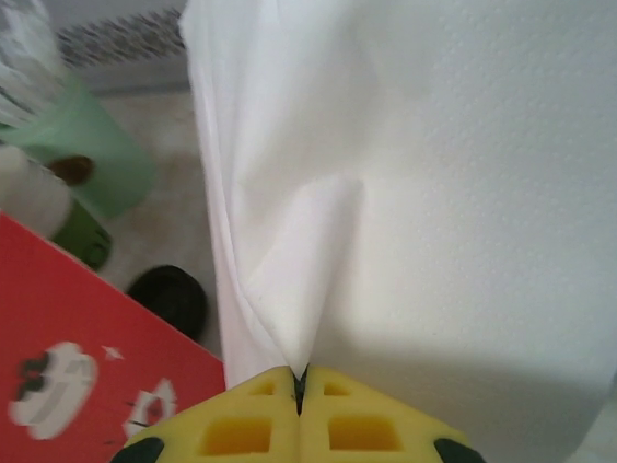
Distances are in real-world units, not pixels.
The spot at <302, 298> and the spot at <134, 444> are 0.043 m apart.
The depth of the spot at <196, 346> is 0.270 m.
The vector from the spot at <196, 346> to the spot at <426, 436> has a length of 0.228 m.
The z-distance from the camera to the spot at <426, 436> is 0.064 m.
